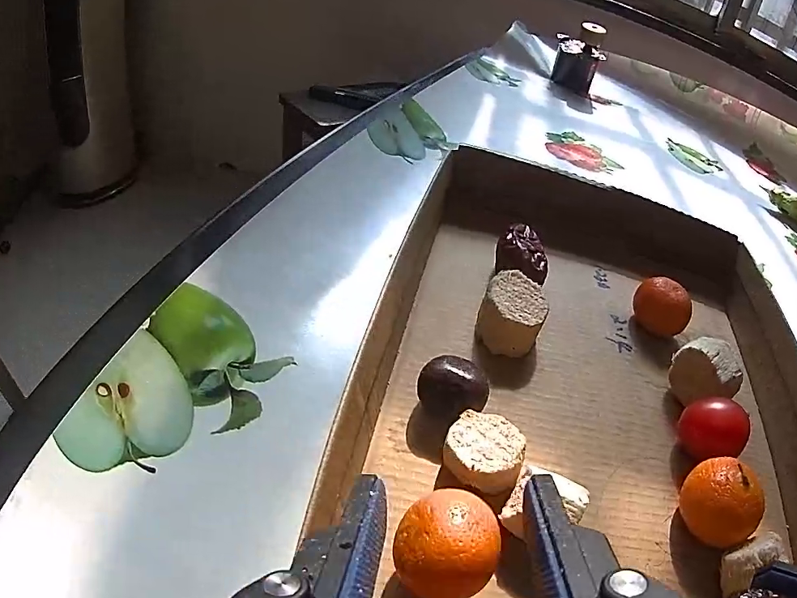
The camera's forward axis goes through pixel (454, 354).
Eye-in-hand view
in camera coordinates (x forward, y left, z up), what is the position of the beige chunk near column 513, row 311? use inches. (7.9, -0.9, 0.7)
